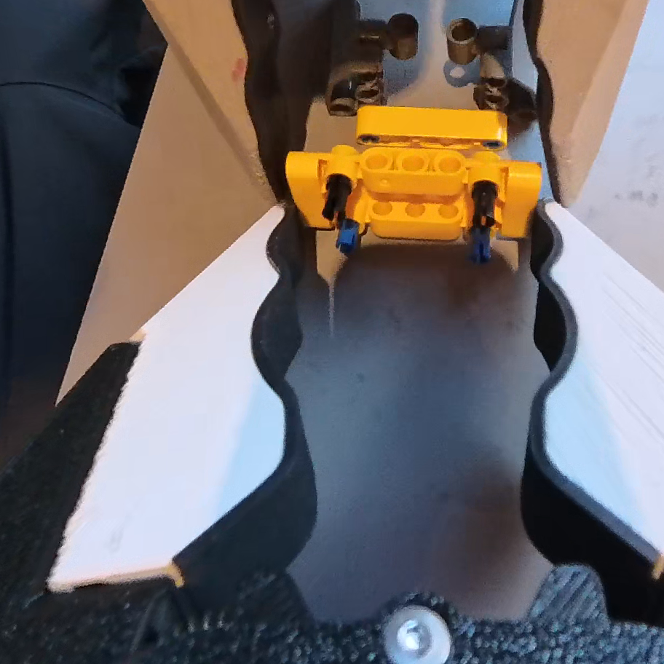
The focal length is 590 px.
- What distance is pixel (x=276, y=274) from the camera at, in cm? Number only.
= 10.8
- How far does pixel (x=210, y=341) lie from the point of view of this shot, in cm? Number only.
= 9.6
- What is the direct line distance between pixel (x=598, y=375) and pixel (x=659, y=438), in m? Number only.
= 0.013
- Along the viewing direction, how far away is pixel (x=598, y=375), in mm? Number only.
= 82
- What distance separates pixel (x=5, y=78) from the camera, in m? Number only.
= 0.297
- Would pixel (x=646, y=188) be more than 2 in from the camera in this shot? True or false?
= true
